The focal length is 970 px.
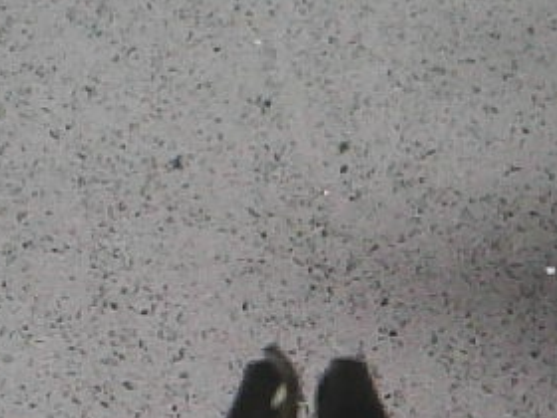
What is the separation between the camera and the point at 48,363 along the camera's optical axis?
0.341 meters

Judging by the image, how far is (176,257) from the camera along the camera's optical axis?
344mm

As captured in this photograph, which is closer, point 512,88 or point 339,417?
point 339,417

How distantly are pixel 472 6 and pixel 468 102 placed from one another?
3.6cm

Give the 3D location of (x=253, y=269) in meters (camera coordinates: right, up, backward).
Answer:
(-0.009, -0.021, -0.342)

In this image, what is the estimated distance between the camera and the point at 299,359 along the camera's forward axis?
33.5cm

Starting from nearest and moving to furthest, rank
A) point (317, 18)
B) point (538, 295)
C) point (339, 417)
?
point (339, 417) < point (538, 295) < point (317, 18)

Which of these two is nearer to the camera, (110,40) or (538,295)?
(538,295)

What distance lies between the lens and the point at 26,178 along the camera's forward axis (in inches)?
13.91

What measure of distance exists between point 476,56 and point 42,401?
0.638 feet

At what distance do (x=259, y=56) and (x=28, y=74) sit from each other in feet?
0.281

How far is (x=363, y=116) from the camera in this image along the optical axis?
349 millimetres

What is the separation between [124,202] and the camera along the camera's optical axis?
34.9 cm

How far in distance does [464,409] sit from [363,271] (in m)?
0.057

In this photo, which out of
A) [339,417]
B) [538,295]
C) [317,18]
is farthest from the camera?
[317,18]

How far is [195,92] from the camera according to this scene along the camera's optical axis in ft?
1.164

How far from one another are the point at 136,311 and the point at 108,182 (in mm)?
48

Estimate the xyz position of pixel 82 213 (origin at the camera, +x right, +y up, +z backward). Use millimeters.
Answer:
(-70, -2, -350)

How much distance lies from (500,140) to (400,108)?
3.7cm

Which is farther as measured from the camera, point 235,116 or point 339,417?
point 235,116

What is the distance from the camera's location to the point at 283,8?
0.358 metres

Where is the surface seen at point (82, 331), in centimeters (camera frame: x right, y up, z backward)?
(-6.8, -4.2, -34.2)

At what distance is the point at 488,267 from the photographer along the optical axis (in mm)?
336
